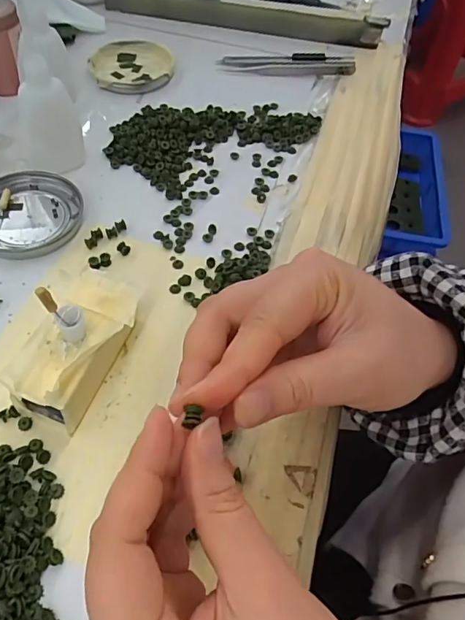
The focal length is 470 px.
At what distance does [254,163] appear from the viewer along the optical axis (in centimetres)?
38.1

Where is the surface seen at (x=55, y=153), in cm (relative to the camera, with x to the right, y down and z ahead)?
(-13.4, -11.8, 34.3)

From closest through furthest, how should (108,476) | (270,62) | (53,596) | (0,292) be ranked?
(53,596) → (108,476) → (0,292) → (270,62)

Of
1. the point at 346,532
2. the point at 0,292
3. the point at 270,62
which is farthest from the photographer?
the point at 270,62

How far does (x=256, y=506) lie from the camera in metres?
0.229

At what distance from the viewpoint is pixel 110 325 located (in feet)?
0.791

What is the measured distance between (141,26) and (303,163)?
0.270 m

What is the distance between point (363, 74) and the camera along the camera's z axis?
0.465 meters

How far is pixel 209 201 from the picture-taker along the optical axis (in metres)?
0.351

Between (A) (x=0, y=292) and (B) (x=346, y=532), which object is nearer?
(A) (x=0, y=292)

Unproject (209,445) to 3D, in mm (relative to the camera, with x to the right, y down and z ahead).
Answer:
(-8, 46, 159)

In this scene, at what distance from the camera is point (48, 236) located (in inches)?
12.35

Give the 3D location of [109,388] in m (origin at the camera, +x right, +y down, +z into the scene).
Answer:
(-0.069, 0.044, 0.256)

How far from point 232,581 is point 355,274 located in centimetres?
12.7

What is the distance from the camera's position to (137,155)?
36.4 centimetres

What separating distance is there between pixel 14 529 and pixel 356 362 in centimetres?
16.4

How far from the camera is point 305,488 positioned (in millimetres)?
237

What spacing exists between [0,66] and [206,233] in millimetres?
249

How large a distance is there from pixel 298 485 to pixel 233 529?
96mm

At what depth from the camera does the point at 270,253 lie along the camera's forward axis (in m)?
0.325

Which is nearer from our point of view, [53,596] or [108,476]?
[53,596]

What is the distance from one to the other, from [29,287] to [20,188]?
0.317 feet

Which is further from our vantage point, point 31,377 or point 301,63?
point 301,63
